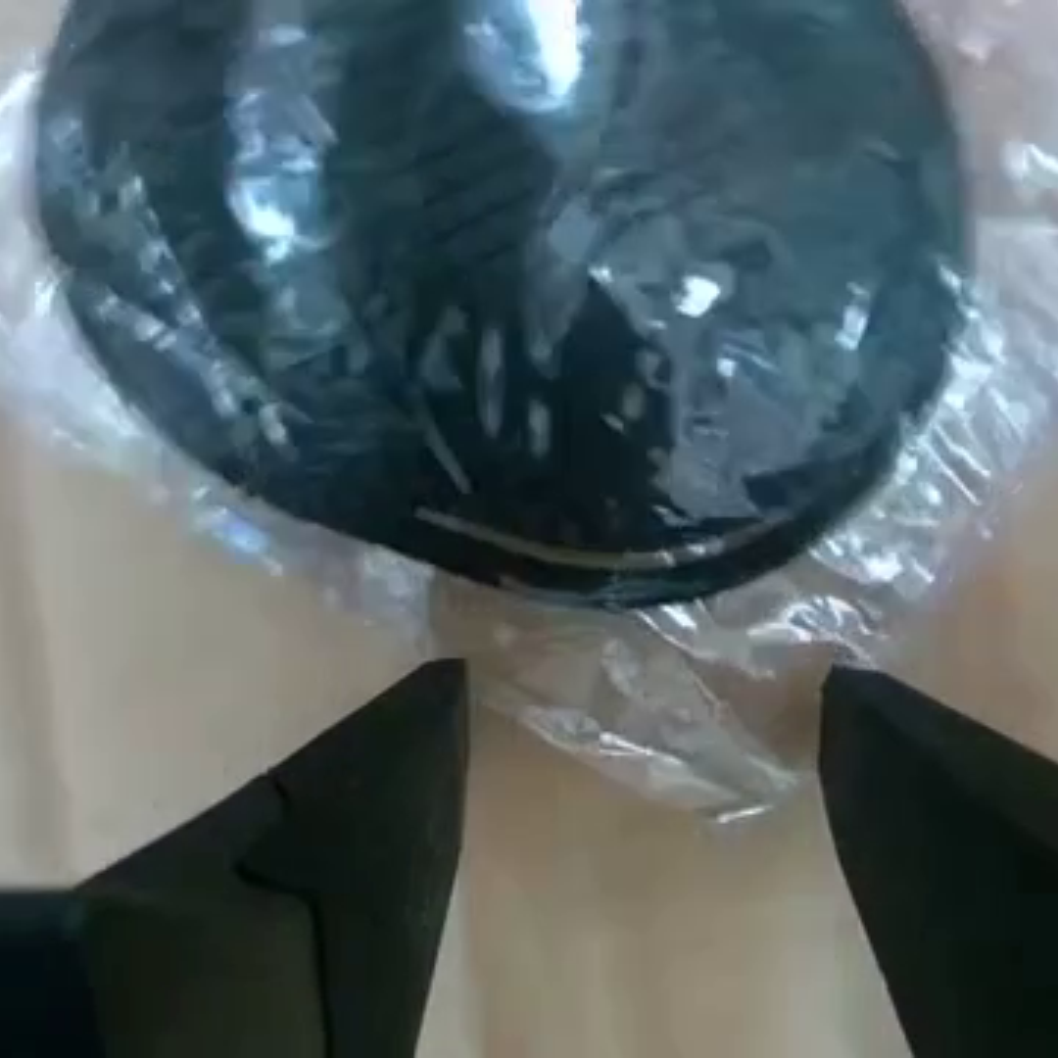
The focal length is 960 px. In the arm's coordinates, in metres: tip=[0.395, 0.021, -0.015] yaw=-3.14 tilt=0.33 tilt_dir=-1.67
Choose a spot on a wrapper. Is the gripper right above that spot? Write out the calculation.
Wrapper: pixel (645, 692)
Going straight down, the gripper lands at: (644, 696)
Offset right in the picture ≈ 0.000 m
Offset up in the picture ≈ 0.002 m
Picture right, in the arm's axes = (cos(yaw), sin(yaw)) = (cos(-3.14), sin(-3.14)) = (-1.000, -0.002)
Picture up, in the arm's axes = (-sin(yaw), cos(yaw)) = (0.002, -1.000)
Move = offset right × picture right + offset up × picture up = 0.000 × (-1.000, -0.002) + 0.002 × (0.002, -1.000) = (0.000, -0.002) m
New position = tip + move = (0.395, 0.021) + (0.000, -0.002) = (0.395, 0.019) m
Distance to move = √(0.000² + (-0.002)²) = 0.002 m
Lined up (within 0.02 m)? 0.002 < 0.02, so yes
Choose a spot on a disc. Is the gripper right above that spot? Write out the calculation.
Disc: pixel (498, 265)
Going straight down, the gripper lands at: (644, 696)
Offset right in the picture ≈ -0.016 m
Offset up in the picture ≈ 0.045 m
Picture right, in the arm's axes = (cos(yaw), sin(yaw)) = (cos(-3.14), sin(-3.14)) = (-1.000, -0.002)
Picture up, in the arm's axes = (-sin(yaw), cos(yaw)) = (0.002, -1.000)
Move = offset right × picture right + offset up × picture up = -0.016 × (-1.000, -0.002) + 0.045 × (0.002, -1.000) = (0.016, -0.045) m
New position = tip + move = (0.395, 0.021) + (0.016, -0.045) = (0.411, -0.024) m
Distance to move = √(0.016² + (-0.045)²) = 0.048 m
Lined up (within 0.02 m)? 0.048 ≥ 0.02, so no
